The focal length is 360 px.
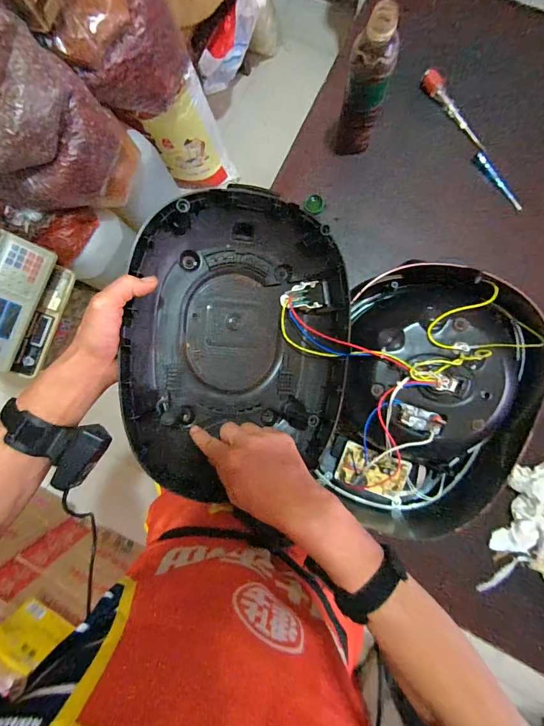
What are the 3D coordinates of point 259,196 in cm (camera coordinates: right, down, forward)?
(-1.6, -18.5, 41.1)

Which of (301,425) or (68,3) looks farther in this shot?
(68,3)

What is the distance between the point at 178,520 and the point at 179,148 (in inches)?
45.58

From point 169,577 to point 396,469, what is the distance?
35.7 cm

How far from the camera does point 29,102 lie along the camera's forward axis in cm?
69.8

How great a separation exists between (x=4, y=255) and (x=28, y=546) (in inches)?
36.01

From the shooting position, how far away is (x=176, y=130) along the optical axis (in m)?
1.103

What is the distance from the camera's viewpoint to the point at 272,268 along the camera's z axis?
0.464m

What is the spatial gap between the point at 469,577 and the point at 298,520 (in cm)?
43.0

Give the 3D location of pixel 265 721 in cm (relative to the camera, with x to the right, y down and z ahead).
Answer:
(-0.5, 21.9, 21.5)

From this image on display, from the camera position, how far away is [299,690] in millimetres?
253

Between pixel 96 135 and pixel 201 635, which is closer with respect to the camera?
pixel 201 635

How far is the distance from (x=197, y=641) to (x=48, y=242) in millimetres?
1018

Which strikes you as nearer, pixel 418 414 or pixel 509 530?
pixel 418 414

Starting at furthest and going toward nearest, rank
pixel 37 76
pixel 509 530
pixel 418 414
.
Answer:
1. pixel 37 76
2. pixel 509 530
3. pixel 418 414

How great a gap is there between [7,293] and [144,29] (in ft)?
2.258

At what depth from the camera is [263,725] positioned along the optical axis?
0.213 meters

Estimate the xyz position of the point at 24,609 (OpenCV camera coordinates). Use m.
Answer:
(-0.655, 0.651, 0.884)

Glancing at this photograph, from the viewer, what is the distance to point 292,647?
285mm

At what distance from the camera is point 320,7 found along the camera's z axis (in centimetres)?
146.8

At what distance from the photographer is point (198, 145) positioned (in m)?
1.191

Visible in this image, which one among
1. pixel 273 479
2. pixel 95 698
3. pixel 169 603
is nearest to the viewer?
pixel 95 698

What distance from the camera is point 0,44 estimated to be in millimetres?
665
